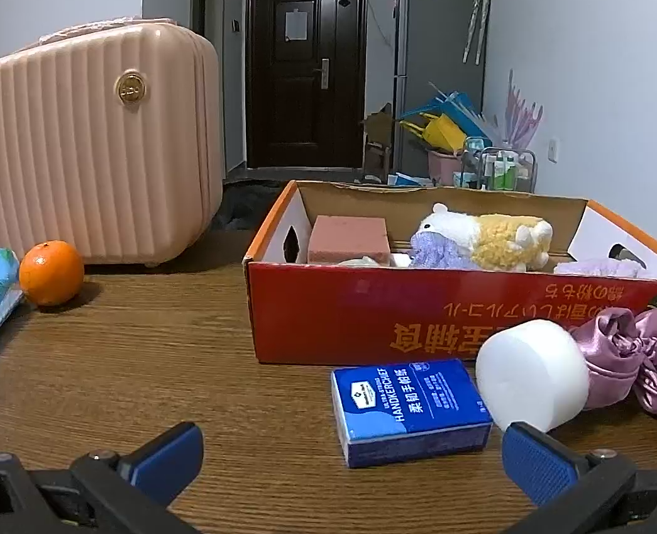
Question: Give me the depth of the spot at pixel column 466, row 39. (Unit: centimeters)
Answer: 261.5 centimeters.

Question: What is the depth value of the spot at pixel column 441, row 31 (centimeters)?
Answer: 260.5 centimeters.

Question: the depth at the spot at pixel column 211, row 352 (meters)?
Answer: 0.312 meters.

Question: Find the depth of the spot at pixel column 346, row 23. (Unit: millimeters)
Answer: 4193 millimeters.

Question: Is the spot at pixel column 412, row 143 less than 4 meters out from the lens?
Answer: Yes.

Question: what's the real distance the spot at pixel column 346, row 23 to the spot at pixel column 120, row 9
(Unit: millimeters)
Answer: 2561 millimeters.

